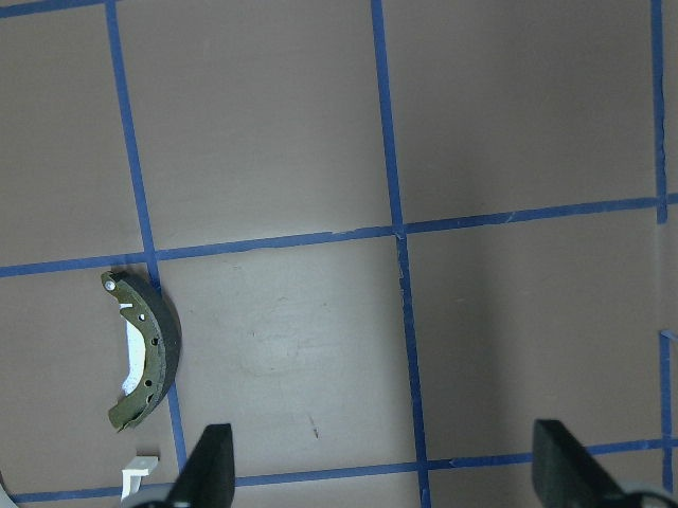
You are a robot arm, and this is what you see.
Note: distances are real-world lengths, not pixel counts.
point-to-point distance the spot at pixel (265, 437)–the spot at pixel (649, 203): 17.0 inches
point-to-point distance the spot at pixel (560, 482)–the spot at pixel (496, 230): 13.9 inches
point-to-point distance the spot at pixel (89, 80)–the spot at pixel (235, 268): 8.6 inches
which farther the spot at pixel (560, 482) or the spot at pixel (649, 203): the spot at pixel (649, 203)
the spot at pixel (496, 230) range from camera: 18.1 inches
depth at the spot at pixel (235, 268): 18.6 inches
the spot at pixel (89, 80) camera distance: 17.8 inches
